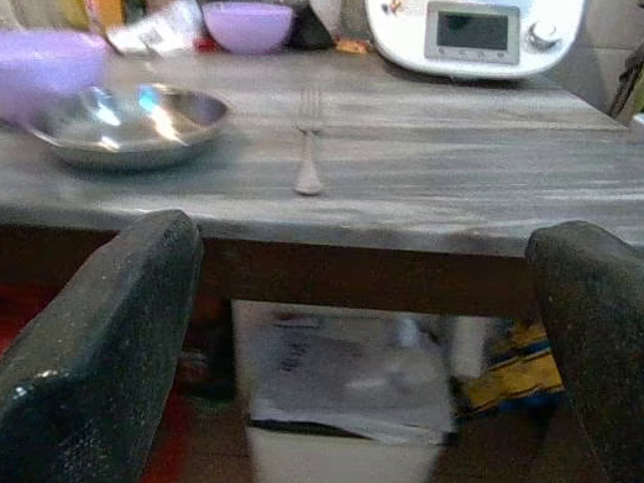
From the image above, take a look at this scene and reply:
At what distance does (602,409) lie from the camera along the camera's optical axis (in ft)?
0.261

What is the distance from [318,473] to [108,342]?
2.961 ft

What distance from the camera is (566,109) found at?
1.915 feet

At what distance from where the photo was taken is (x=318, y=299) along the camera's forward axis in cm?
38.2

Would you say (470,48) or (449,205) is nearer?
(449,205)

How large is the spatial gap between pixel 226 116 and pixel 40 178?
146 mm

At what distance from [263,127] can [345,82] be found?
21.9cm

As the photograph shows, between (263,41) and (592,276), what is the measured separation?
738 mm

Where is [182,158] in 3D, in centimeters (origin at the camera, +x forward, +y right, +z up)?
(36.8, -10.4, 6.2)

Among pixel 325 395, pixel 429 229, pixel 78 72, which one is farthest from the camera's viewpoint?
pixel 325 395

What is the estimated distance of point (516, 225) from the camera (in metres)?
0.330

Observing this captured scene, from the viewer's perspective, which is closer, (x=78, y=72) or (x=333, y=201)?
(x=333, y=201)

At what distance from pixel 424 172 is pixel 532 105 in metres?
0.279

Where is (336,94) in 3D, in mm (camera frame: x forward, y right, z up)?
(582, 17, 174)

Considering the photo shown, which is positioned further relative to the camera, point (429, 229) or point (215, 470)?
point (215, 470)

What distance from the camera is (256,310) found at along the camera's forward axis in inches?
37.78

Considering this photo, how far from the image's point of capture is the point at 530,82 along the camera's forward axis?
0.691 meters

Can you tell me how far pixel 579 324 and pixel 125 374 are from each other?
72 mm

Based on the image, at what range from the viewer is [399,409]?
0.794 m

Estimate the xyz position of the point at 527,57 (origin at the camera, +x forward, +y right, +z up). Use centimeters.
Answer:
(63.5, 26.4, 23.7)

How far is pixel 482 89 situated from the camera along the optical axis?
25.28 inches

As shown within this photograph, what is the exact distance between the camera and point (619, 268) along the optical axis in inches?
3.06

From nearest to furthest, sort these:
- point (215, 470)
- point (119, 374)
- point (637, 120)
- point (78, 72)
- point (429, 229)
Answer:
point (119, 374), point (429, 229), point (78, 72), point (637, 120), point (215, 470)
